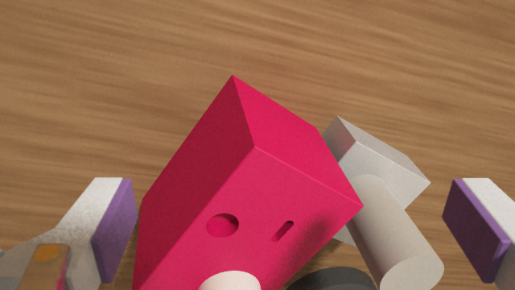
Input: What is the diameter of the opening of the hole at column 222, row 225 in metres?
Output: about 0.015m
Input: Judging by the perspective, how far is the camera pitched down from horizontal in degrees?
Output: about 56°
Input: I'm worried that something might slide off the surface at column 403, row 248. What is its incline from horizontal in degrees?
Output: about 90°
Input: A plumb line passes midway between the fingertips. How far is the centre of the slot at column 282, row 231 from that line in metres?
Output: about 0.060m
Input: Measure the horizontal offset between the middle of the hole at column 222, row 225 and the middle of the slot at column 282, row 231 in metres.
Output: about 0.028m
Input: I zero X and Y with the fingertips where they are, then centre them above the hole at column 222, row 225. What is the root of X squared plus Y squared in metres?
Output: about 0.054m
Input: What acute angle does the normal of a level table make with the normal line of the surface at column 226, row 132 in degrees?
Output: about 90°
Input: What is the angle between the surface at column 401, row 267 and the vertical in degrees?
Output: about 90°
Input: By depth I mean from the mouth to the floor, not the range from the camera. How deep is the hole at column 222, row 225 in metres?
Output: about 0.008m
